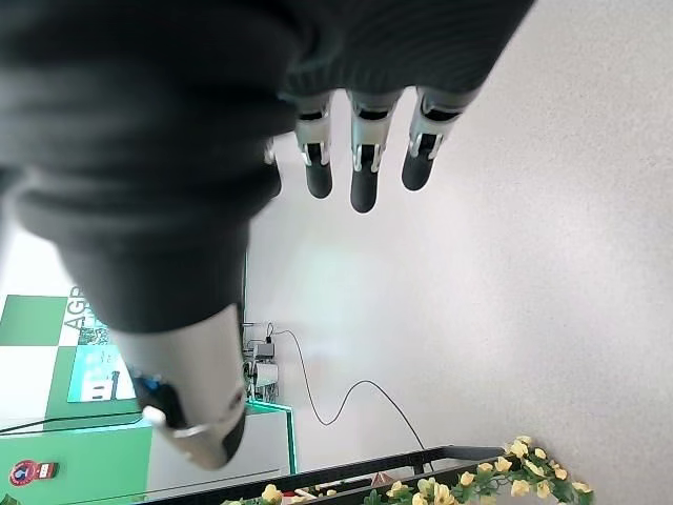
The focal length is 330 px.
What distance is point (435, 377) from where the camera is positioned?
105.0 cm

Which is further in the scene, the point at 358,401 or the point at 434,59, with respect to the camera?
the point at 358,401

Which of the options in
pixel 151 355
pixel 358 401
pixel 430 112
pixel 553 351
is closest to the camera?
pixel 151 355

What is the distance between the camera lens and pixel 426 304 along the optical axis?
44.06 inches

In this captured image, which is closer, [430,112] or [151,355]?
[151,355]

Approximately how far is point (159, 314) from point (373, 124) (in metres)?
0.120

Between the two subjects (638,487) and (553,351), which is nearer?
(638,487)

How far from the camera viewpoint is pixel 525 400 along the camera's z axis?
2.604 feet

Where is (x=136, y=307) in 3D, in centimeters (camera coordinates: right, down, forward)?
(-3.4, 0.7, 6.1)

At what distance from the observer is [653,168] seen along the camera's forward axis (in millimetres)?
622

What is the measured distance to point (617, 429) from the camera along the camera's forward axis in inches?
24.83

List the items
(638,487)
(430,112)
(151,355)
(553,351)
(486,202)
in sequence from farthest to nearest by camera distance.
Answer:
(486,202)
(553,351)
(638,487)
(430,112)
(151,355)

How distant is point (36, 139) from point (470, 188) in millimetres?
1096

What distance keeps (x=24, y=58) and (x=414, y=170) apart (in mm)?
156

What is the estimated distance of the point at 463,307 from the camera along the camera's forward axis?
0.982m

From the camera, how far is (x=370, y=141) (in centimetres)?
15.4

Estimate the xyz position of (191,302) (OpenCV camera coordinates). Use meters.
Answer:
(-0.024, 0.006, 0.063)

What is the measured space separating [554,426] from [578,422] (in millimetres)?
54

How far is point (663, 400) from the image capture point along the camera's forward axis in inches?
22.79

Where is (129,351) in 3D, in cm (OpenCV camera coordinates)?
(-3.8, 1.7, 6.7)

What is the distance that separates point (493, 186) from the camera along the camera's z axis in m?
0.929

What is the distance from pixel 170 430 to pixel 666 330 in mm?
831

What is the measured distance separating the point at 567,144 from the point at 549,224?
0.606ft
